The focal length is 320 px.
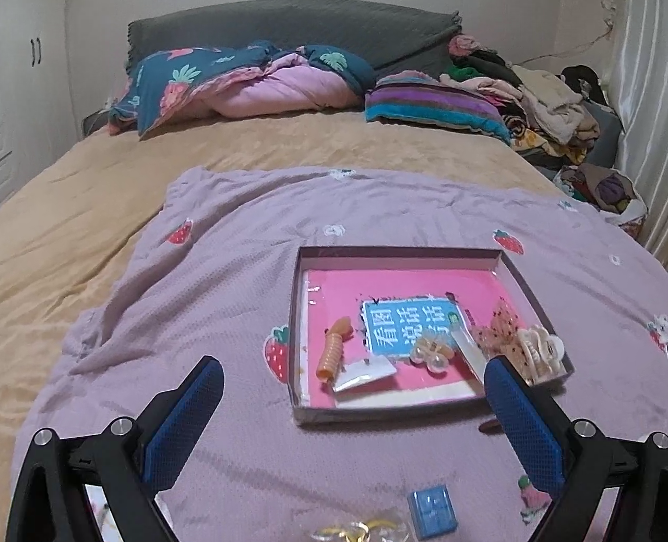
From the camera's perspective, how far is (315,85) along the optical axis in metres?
1.117

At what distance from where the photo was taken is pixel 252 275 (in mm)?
412

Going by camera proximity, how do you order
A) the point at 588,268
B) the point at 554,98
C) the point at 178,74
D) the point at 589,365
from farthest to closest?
the point at 554,98 → the point at 178,74 → the point at 588,268 → the point at 589,365

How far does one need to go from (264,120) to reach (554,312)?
1.119m

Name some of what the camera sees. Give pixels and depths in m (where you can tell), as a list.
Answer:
- orange coil hair tie (332, 352)
- bed (107, 212): 0.584 m
- lilac blanket (227, 274): 0.408 m
- spotted mesh bow (500, 329)
- shallow box (404, 253): 0.437 m
- pearl clip (431, 352): 0.314 m

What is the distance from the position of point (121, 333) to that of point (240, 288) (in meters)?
0.161

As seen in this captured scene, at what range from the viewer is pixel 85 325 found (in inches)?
12.18

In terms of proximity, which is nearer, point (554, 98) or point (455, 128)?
point (455, 128)

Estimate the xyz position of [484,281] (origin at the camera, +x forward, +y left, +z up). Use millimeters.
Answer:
(436, -221, -15)

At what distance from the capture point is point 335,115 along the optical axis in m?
1.175

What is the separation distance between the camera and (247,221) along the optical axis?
51.5 cm

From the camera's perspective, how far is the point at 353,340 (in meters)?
0.350

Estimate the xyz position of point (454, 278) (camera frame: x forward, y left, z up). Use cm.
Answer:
(43.7, -17.1, -1.1)

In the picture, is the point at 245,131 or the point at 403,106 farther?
the point at 403,106

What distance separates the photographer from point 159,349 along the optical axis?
325 millimetres

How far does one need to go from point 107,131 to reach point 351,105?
46.51 inches

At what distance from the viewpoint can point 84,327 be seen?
30.8cm

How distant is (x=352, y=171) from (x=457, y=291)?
1.258 feet
